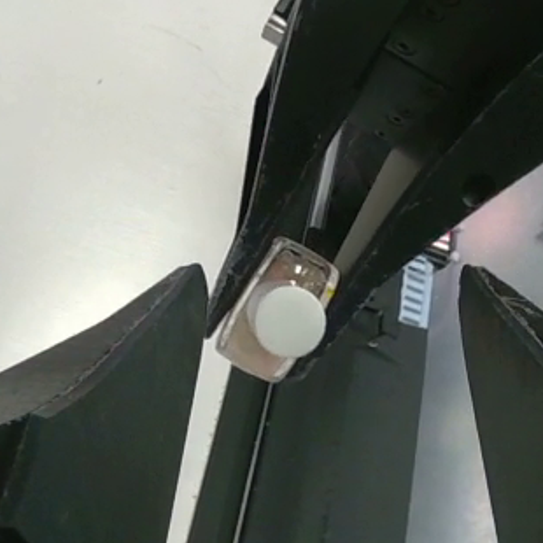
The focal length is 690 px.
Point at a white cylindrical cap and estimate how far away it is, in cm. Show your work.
Pixel: (289, 316)
Edges: (253, 310), (323, 333)
Span in pixels = √((323 - 253)² + (333 - 310)²) = 74 px
True span ≈ 1.7 cm
Depth = focal length · true span / span in pixels = 690 · 1.7 / 74 = 15.9 cm
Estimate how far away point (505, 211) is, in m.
0.738
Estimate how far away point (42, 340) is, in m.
0.502
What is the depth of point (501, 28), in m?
0.152
